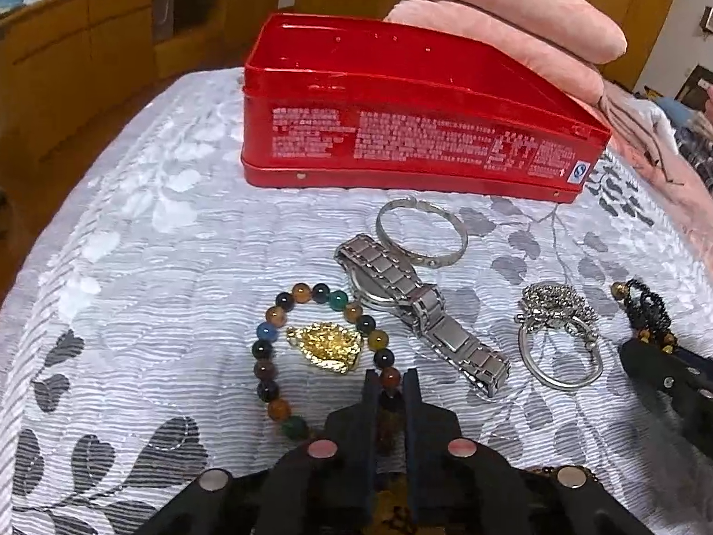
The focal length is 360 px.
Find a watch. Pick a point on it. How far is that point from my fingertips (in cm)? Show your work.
Where the fingertips would meet: at (389, 381), depth ≈ 13.1 cm
Watch: at (384, 279), depth ≈ 14.8 cm
Forward = object depth - fingertip depth = 14.8 - 13.1 = 1.7 cm
Right of the fingertips ≈ -0.2 cm
Down from the fingertips ≈ -3.8 cm
Distance = sqrt(forward^2 + right^2 + down^2) = sqrt(1.7^2 + (-0.2)^2 + (-3.8)^2) = 4.2 cm
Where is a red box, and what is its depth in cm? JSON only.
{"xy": [349, 102], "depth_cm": 15.5}
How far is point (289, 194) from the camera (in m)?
0.183
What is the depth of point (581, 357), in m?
0.156
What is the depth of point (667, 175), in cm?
67.0
